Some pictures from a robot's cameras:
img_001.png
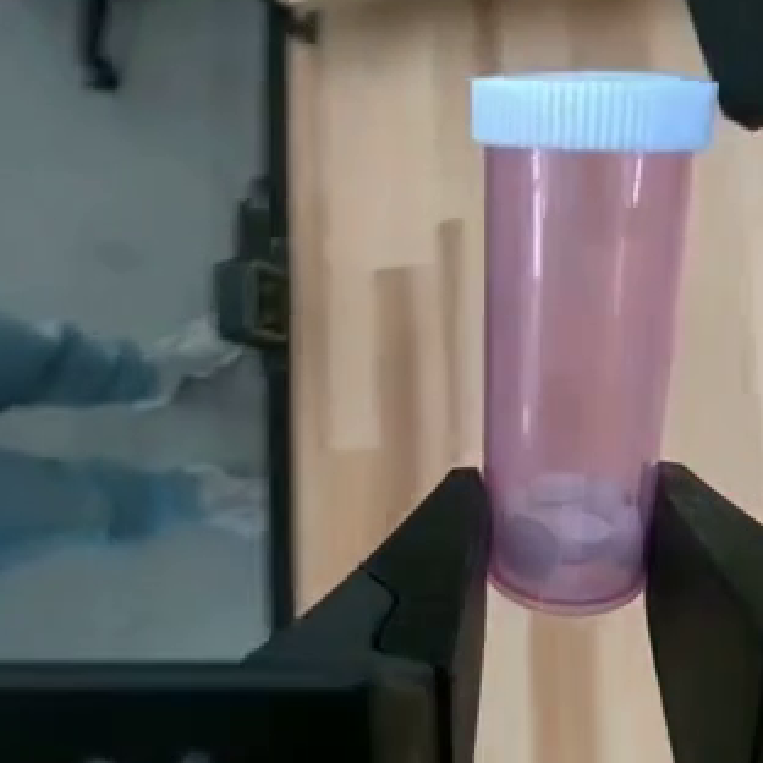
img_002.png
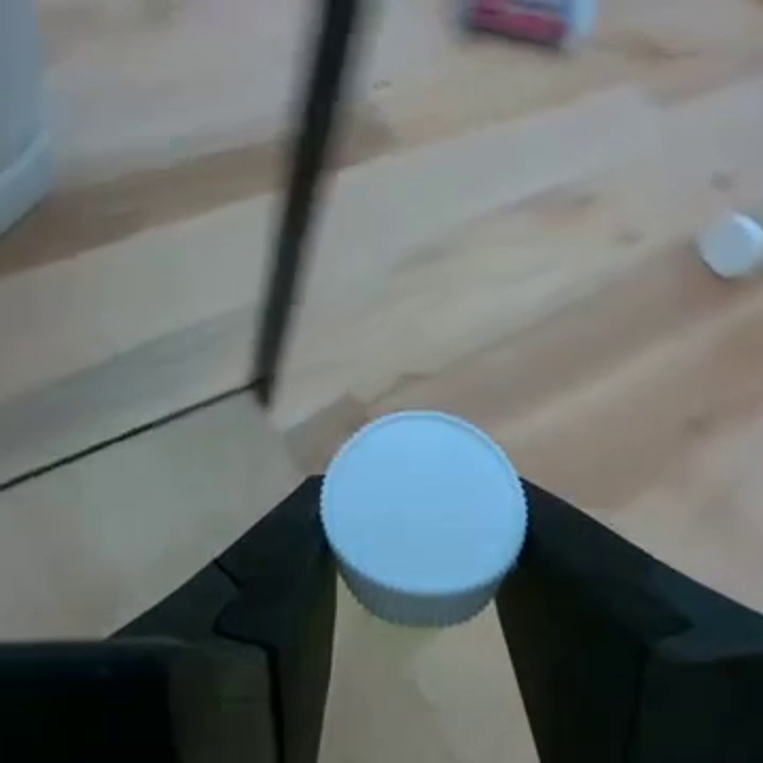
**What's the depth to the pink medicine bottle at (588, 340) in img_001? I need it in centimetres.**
8.7 centimeters

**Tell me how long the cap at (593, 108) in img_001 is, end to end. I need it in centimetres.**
2.6 centimeters

